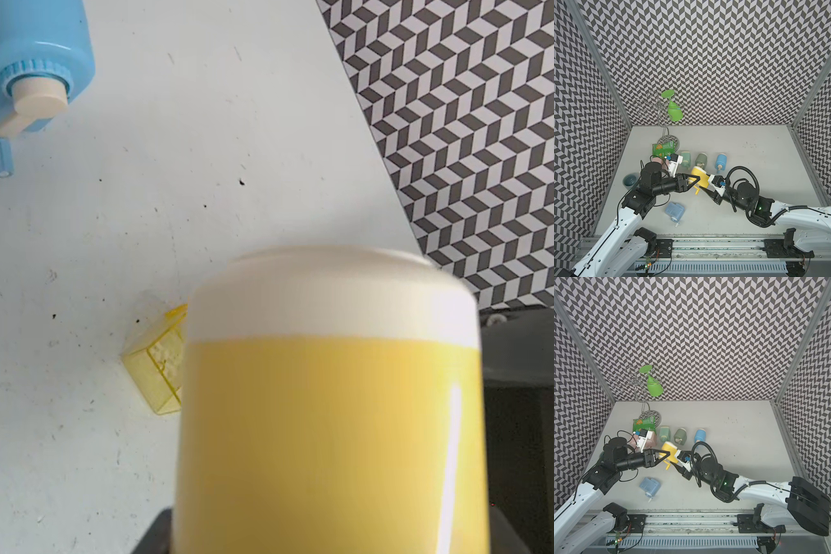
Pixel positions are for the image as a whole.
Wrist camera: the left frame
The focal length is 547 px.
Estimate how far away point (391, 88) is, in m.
0.79
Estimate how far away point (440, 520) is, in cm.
7.4
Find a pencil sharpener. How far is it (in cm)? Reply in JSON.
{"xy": [326, 448], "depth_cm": 7.2}
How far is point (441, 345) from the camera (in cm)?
8.1
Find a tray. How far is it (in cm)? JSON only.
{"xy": [155, 372], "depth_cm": 36.3}
